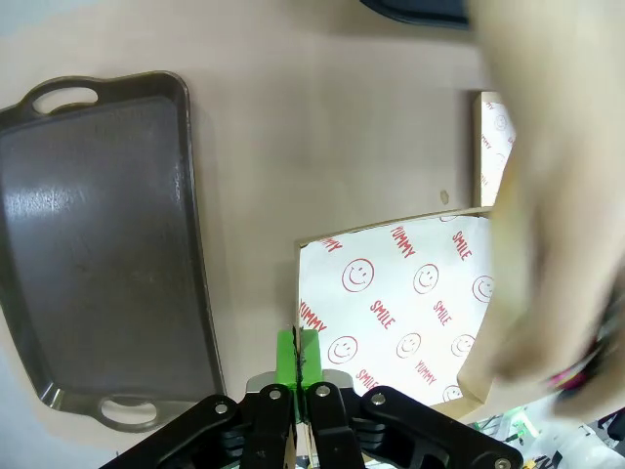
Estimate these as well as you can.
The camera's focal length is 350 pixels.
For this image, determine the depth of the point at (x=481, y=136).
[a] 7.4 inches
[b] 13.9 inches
[b] 13.9 inches
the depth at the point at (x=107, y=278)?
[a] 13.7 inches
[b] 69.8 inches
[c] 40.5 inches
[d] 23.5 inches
[a] 13.7 inches
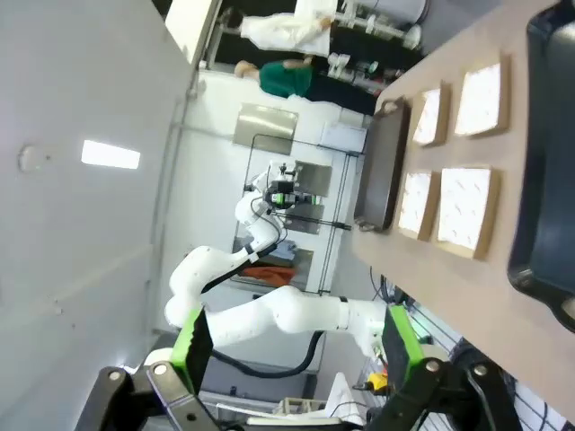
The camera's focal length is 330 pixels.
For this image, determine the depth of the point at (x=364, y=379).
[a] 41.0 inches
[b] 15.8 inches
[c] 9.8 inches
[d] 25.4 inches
[a] 41.0 inches
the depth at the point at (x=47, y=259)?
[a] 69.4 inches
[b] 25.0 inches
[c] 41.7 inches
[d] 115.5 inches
[a] 69.4 inches
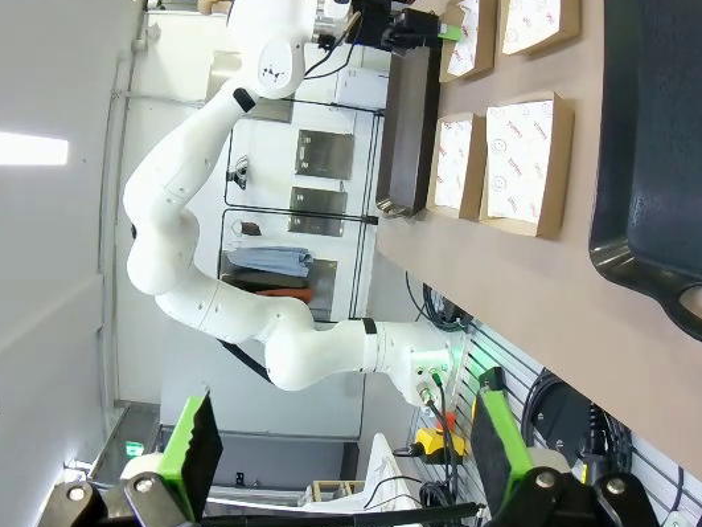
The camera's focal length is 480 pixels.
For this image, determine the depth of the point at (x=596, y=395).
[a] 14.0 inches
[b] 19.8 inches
[a] 14.0 inches
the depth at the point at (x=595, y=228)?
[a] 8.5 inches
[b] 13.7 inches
[b] 13.7 inches
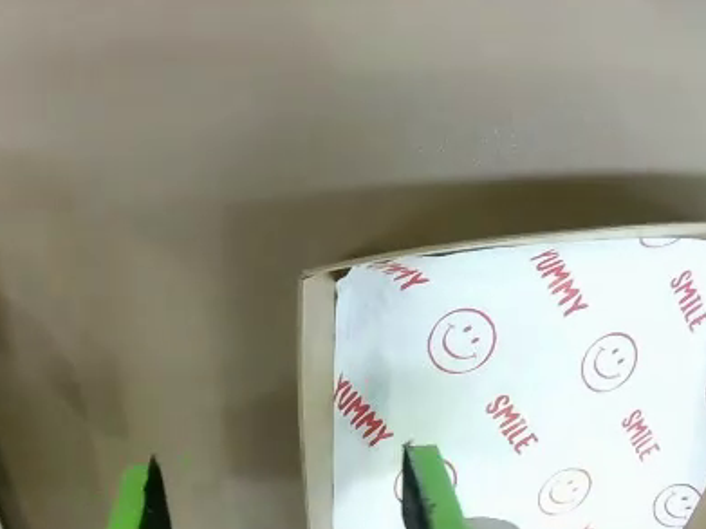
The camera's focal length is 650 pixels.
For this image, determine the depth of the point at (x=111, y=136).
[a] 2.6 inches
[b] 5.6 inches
[b] 5.6 inches
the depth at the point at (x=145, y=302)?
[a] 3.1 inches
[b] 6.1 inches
[b] 6.1 inches
